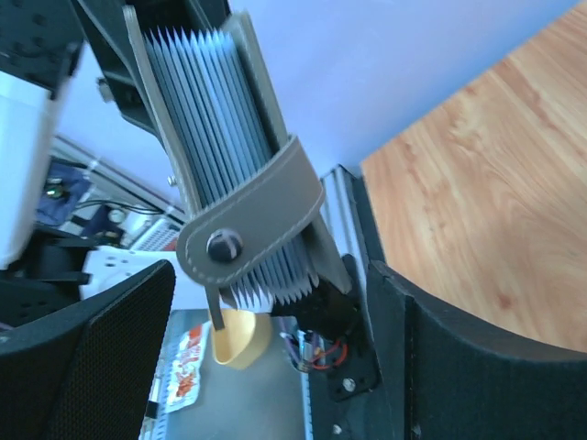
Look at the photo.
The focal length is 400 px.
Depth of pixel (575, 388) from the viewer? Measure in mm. 47 mm
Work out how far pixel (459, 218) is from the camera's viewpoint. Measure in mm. 487 mm
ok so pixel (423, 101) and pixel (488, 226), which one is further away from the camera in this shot Pixel (423, 101)
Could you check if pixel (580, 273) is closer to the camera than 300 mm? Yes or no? No
